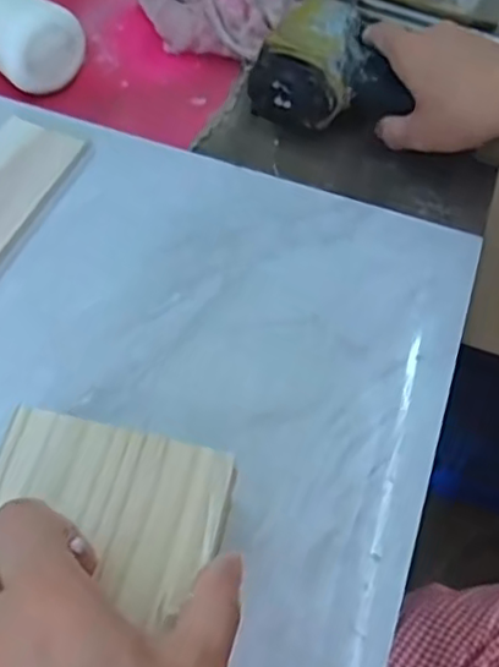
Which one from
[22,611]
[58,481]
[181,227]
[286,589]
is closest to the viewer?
[22,611]

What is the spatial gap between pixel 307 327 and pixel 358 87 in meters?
0.18

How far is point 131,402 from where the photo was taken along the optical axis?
41.4 centimetres

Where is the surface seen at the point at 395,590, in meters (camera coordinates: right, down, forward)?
(0.071, 0.124, 0.367)

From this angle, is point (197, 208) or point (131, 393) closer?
point (131, 393)

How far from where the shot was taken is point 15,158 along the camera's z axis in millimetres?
485

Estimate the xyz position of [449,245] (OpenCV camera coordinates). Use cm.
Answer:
(12.9, -5.7, 47.3)

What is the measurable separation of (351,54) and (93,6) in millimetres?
248

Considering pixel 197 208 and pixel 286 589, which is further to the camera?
pixel 197 208

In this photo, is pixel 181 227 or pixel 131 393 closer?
pixel 131 393

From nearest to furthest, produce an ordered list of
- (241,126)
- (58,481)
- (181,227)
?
(58,481) → (181,227) → (241,126)

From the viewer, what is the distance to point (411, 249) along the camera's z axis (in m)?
0.47

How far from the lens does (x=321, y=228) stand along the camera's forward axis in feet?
1.57

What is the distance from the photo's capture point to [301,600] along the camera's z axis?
1.194 feet

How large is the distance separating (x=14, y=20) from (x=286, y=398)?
0.34 metres

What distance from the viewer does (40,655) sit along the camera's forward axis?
0.763 ft

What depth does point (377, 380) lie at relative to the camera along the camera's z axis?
421mm

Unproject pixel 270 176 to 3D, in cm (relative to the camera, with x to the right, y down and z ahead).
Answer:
(1.4, -10.6, 50.1)

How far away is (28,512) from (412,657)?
0.749 ft

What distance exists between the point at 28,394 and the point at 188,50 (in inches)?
12.21

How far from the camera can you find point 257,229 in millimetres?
477

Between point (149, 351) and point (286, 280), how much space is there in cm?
9.3

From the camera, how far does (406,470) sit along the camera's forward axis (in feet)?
1.30
